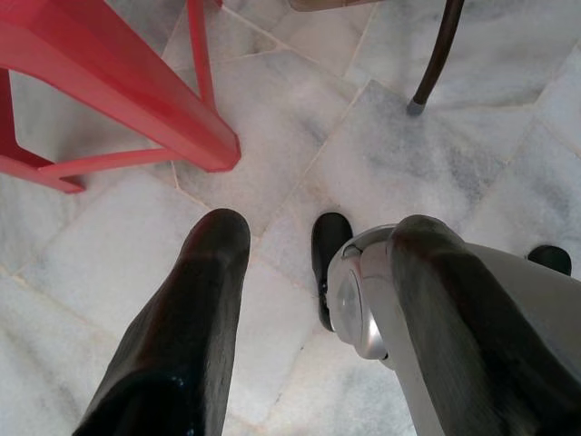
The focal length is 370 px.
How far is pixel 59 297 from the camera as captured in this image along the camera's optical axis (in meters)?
0.659

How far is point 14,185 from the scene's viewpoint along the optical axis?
669 millimetres

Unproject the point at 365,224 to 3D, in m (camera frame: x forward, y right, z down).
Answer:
(0.627, 0.123, 0.010)

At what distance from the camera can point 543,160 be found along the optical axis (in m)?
0.609

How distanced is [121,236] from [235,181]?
9.04 inches

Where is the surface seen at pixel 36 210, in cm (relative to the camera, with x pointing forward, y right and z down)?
(66.5, -47.2, -1.7)

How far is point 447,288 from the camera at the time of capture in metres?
0.070

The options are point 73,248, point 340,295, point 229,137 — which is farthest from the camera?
point 73,248

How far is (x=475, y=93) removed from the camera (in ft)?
2.022

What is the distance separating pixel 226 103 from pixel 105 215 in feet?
0.973

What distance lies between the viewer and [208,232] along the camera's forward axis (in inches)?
3.47

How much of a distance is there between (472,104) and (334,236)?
0.327 meters

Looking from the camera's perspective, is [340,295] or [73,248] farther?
[73,248]

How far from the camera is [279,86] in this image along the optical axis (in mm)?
636

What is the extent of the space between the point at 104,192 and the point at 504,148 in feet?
2.305

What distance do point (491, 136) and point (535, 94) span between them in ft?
0.336

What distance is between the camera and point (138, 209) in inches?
25.63

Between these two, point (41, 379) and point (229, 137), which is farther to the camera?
point (41, 379)

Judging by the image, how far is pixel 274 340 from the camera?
63.3 centimetres

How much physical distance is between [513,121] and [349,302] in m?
0.507

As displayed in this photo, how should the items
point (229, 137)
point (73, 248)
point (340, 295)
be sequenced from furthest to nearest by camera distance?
1. point (73, 248)
2. point (229, 137)
3. point (340, 295)

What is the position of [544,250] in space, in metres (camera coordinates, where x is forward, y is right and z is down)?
(0.601, 0.417, 0.051)
